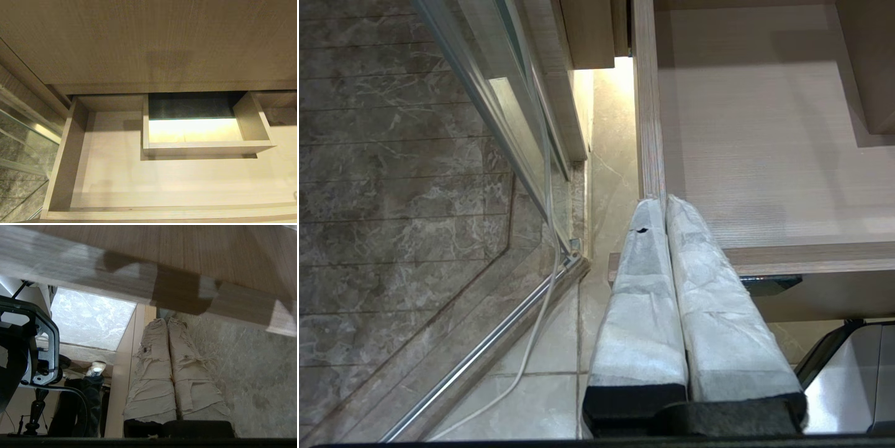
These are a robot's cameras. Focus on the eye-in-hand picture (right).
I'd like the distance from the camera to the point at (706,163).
289mm
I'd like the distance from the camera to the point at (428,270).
422mm
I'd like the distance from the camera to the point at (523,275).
410mm
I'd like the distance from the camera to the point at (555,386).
380mm
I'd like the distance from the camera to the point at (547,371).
386mm
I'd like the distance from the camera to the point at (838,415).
215mm
